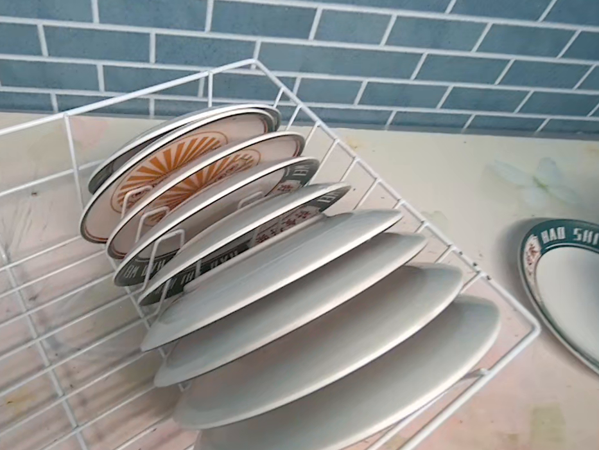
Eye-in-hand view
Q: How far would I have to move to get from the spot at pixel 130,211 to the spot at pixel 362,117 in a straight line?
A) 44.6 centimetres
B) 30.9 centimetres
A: A
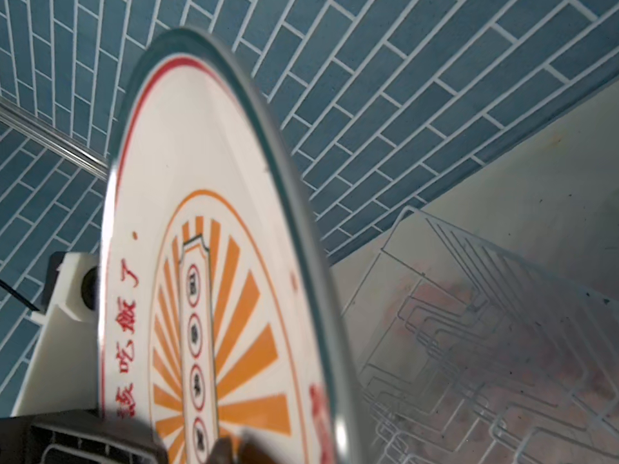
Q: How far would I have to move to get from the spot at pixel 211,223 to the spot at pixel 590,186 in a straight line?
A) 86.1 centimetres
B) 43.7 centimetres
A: B
